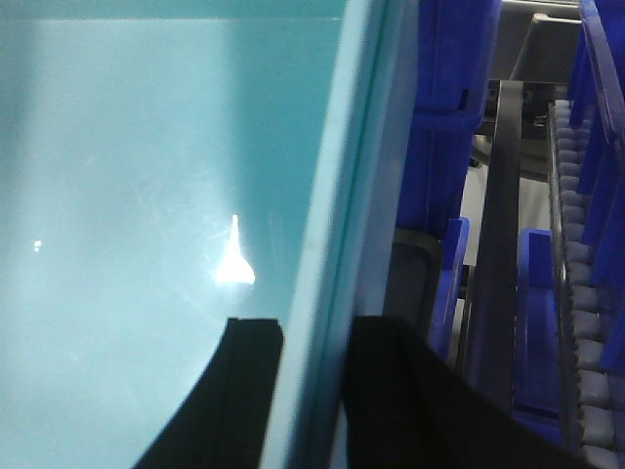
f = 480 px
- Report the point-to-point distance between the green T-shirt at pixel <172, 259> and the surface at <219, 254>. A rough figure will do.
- The camera can't see the green T-shirt from here.
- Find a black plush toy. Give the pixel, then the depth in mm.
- No black plush toy in view, so I can't say.
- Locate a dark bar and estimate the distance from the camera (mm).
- <498, 245>, 517 mm
